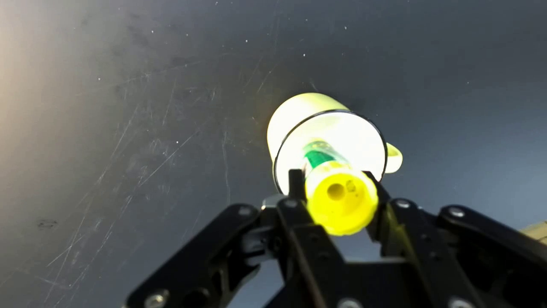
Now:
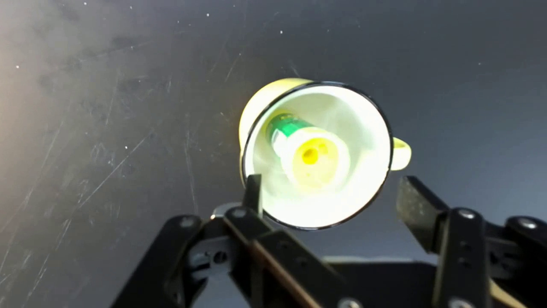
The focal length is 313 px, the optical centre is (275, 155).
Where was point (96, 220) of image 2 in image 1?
[151, 197]
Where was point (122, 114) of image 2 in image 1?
[176, 116]
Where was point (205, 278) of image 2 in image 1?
on the gripper
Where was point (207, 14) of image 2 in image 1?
[246, 40]
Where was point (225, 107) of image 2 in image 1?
[256, 113]
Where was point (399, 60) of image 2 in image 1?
[401, 78]
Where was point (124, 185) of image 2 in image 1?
[174, 170]
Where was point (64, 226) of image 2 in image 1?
[127, 200]
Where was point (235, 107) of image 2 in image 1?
[264, 113]
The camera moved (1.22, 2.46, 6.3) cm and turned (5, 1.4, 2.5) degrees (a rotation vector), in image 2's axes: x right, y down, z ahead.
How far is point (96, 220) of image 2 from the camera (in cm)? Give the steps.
In image 1: (151, 197)
Lens distortion: small
With the camera's turn undone = (151, 197) rotated by (-5, -1.4, -2.5) degrees = (143, 232)
Disparity in x = 143 - 96 = 47 px
Pixels from centre = 143 - 275 = -132 px
Depth = (focal length * move right - pixels from centre * move ahead) / disparity = (313 * 1.22 - (-132) * 6.3) / 47 = (381.86 - (-831.6)) / 47 = 1213.46 / 47 = 25.8 cm
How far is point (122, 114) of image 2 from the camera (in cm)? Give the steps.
In image 1: (176, 116)
Lens distortion: small
With the camera's turn undone = (176, 116) rotated by (-5, -1.4, -2.5) degrees = (167, 148)
Disparity in x = 167 - 122 = 45 px
Pixels from centre = 167 - 275 = -108 px
Depth = (focal length * move right - pixels from centre * move ahead) / disparity = (313 * 1.22 - (-108) * 6.3) / 45 = (381.86 - (-680.4)) / 45 = 1062.26 / 45 = 23.6 cm
